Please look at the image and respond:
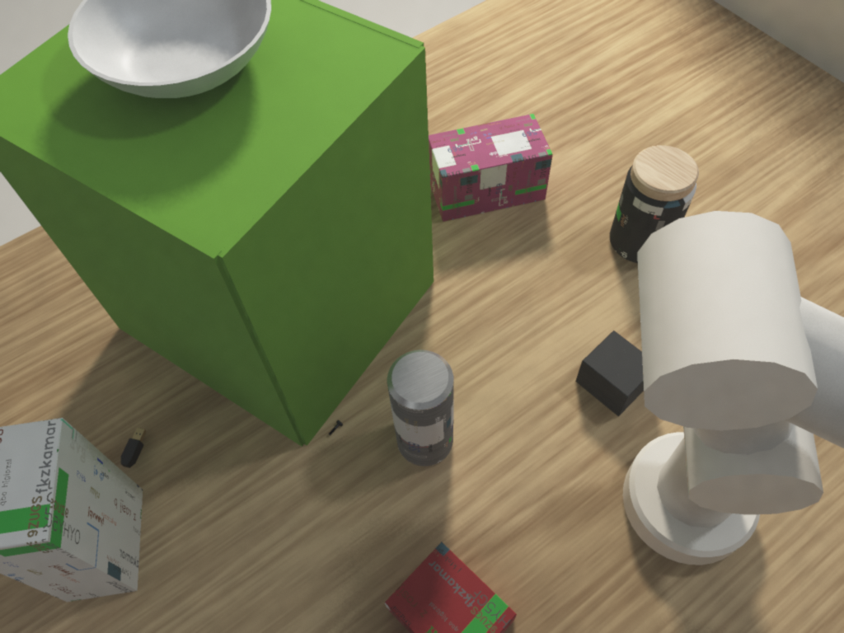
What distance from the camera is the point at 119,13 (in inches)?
20.82

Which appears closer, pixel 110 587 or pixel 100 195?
pixel 100 195

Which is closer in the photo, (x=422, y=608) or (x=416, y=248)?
(x=422, y=608)

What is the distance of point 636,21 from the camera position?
100.1 cm

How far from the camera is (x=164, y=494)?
0.673 meters

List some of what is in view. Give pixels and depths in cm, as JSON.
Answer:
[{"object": "block", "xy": [613, 372], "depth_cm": 67.3}, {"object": "box", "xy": [489, 166], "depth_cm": 77.1}]

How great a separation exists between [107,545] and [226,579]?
10.5 centimetres

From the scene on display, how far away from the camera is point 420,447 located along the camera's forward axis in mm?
634

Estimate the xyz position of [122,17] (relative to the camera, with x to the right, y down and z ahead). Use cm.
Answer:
(-21.7, -21.7, 53.0)

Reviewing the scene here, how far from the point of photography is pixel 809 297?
760 millimetres

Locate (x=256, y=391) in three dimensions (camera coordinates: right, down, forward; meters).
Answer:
(-0.142, 0.064, 0.627)

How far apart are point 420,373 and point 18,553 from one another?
0.310 meters

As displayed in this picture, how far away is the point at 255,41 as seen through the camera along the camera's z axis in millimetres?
481

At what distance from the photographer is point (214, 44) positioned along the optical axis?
533 millimetres

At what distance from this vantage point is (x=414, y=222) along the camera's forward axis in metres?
0.665

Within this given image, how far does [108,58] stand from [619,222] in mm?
500

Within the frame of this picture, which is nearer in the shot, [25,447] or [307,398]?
[25,447]

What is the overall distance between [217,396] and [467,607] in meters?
0.317
